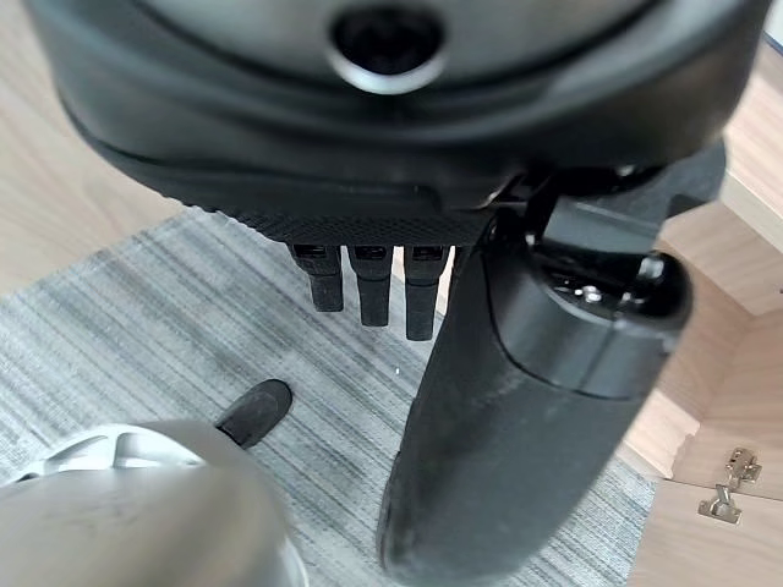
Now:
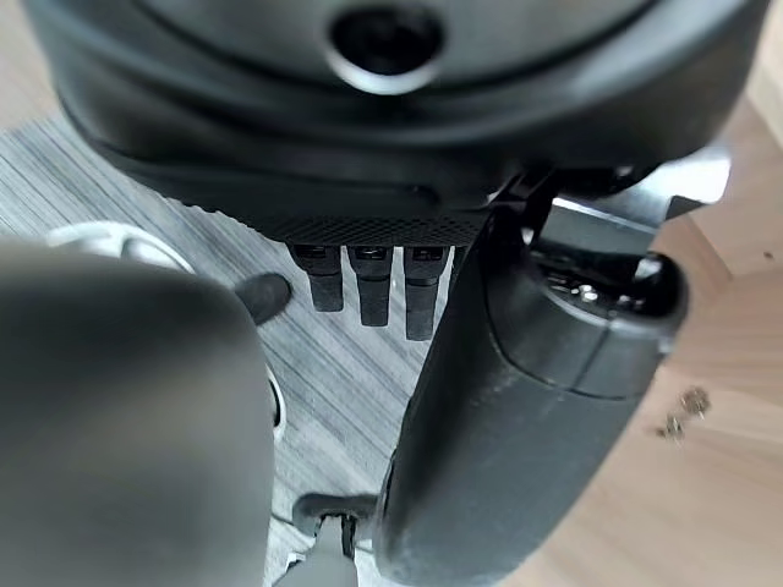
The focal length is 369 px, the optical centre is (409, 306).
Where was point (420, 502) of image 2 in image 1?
on the gripper
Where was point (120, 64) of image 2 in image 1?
on the gripper
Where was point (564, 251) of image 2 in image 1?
on the gripper
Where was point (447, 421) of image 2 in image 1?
on the gripper
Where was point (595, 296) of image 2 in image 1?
on the gripper
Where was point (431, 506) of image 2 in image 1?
on the gripper
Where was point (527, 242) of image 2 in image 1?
on the gripper
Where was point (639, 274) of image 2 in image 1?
on the gripper
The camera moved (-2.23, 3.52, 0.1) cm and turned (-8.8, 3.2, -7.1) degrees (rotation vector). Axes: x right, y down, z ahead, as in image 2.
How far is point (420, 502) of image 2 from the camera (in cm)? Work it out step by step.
Same point in image 1: it moves with the camera, so can't triangulate
Depth by eye ≈ 7.7 cm
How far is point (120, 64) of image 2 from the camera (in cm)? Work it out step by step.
Same point in image 1: it moves with the camera, so can't triangulate
Depth by eye ≈ 4.2 cm
